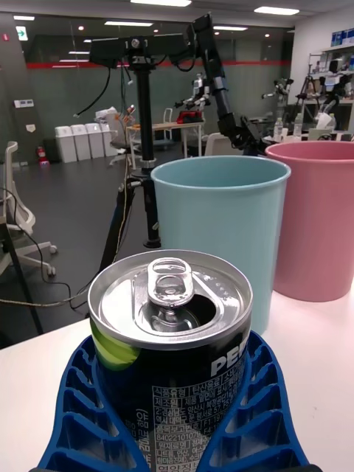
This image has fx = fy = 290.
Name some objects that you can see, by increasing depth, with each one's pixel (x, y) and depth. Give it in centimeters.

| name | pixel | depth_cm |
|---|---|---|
| light blue bin | [230, 209] | 28.6 |
| pink bin | [316, 259] | 42.1 |
| black tripod | [141, 69] | 66.1 |
| white office chair | [217, 144] | 181.4 |
| clear plastic bottle | [332, 125] | 217.9 |
| clear plastic bottle | [278, 127] | 235.6 |
| clear plastic bottle | [298, 122] | 260.3 |
| wooden table | [171, 125] | 466.4 |
| green exit sign | [21, 31] | 514.3 |
| red fire extinguisher | [40, 152] | 566.7 |
| black tripod | [302, 96] | 580.3 |
| white trash bin | [66, 145] | 583.5 |
| white trash bin | [80, 133] | 589.4 |
| white trash bin | [94, 130] | 605.6 |
| white trash bin | [110, 151] | 630.7 |

